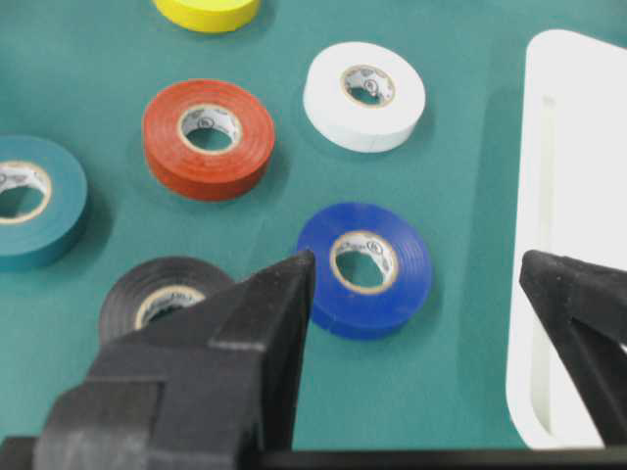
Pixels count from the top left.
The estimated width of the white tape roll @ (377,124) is 7.4 cm.
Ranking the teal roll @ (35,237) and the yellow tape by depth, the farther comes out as the yellow tape.
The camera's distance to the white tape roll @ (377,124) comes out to 38.8 cm.
